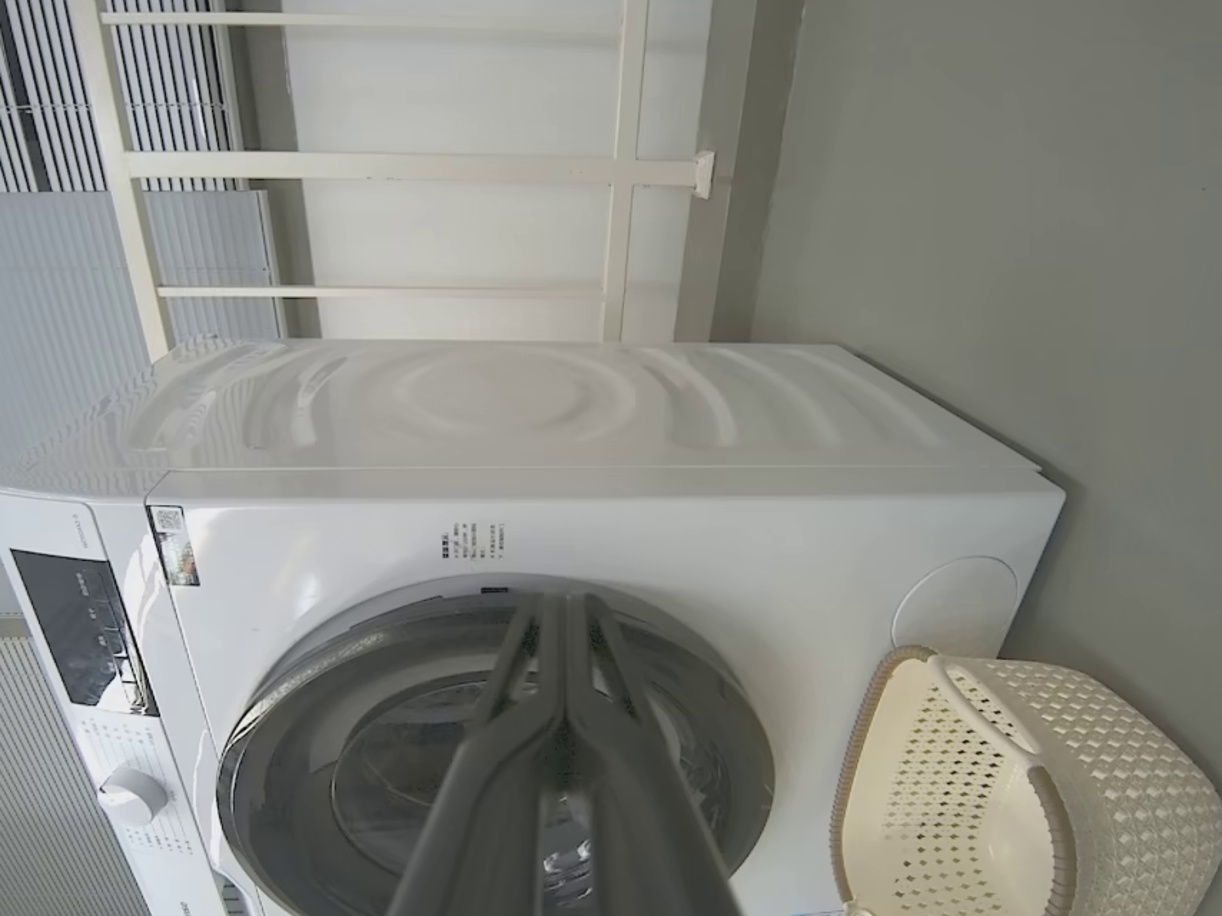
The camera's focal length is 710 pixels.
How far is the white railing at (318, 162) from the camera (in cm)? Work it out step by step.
Actual size: about 77.7 cm
Edges: (105, 170), (635, 152)
Size in the image = sqrt((635 - 105)^2 + (170 - 152)^2) = 530 px
Depth = focal length * actual size / size in the image = 710 * 77.7 / 530 = 104.1 cm
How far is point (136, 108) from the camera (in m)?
1.038
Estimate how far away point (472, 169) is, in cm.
103.8
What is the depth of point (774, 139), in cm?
100.5
